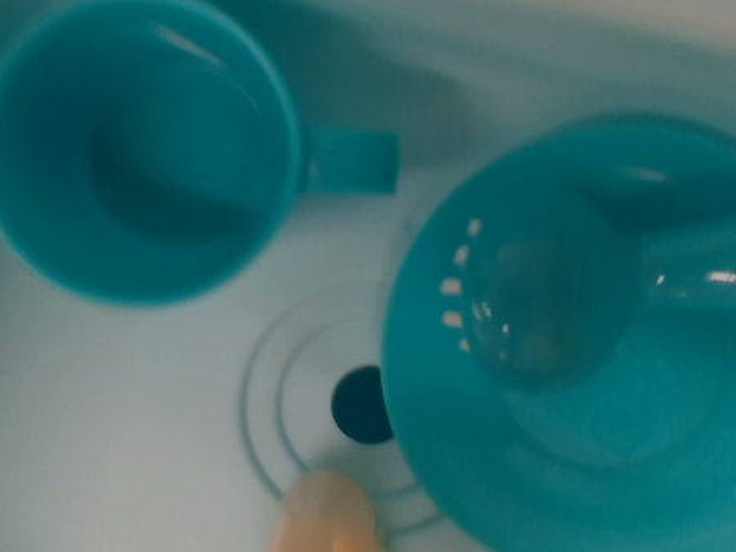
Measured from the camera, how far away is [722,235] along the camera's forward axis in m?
0.200

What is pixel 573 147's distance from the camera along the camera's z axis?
212mm

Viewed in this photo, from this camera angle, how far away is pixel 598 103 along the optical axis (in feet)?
0.703

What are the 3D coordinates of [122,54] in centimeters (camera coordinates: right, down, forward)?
(-5.0, -4.5, 20.0)

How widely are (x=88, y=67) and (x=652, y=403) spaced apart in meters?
0.137

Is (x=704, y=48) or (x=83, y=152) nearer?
(x=704, y=48)

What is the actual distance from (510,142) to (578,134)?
15 millimetres

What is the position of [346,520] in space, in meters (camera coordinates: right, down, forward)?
(-0.005, 0.050, 0.203)

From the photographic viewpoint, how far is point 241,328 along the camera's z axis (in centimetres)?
22.4

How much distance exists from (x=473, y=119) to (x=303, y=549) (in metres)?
0.097

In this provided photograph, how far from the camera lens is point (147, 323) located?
0.734ft

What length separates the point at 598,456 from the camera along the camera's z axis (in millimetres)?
219

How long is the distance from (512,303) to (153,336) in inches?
3.27

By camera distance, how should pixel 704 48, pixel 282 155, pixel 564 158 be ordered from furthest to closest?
1. pixel 564 158
2. pixel 282 155
3. pixel 704 48

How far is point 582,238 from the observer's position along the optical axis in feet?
0.637

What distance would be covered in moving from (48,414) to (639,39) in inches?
5.85

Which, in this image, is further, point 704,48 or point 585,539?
point 585,539

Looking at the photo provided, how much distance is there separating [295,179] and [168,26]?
1.63 inches

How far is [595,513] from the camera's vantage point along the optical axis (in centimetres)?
21.7

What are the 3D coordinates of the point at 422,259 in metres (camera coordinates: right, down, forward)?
(0.011, -0.003, 0.209)

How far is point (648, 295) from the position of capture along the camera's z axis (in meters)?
0.203

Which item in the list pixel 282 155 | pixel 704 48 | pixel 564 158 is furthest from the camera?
pixel 564 158

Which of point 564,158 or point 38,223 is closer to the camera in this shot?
point 38,223
